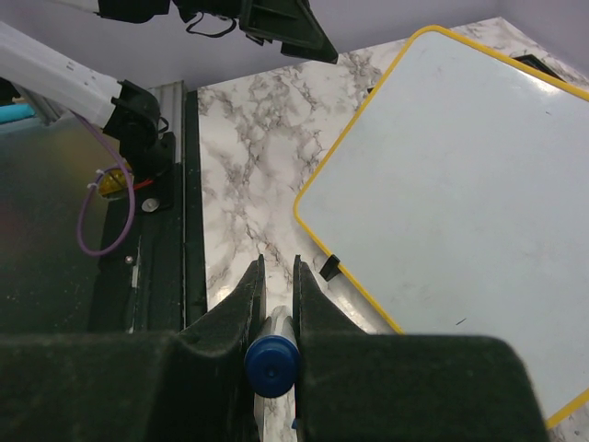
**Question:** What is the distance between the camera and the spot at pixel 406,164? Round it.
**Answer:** 0.40 metres.

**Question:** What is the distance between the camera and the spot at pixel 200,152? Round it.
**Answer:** 0.66 metres.

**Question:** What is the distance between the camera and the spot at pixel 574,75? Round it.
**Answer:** 0.65 metres.

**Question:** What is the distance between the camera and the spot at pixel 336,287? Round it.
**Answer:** 0.46 metres.

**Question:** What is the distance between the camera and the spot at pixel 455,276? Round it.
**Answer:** 0.35 metres.

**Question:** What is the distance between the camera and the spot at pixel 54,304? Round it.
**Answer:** 0.49 metres.

